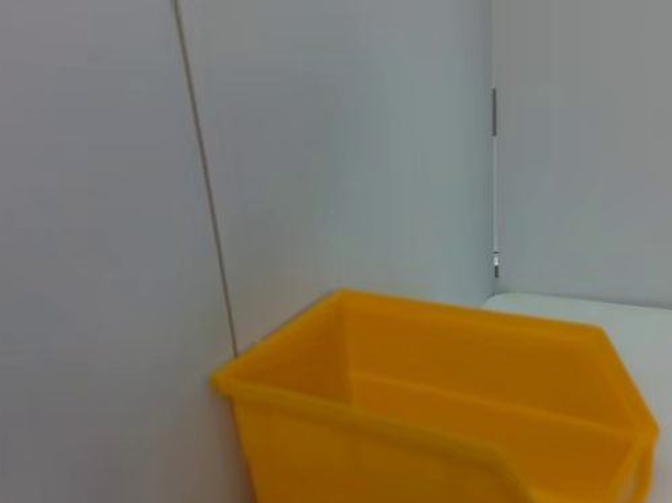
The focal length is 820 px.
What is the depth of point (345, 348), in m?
0.577
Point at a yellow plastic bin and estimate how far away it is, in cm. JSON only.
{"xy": [373, 452], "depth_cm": 43.0}
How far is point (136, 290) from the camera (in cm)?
41.8
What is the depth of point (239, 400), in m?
0.477
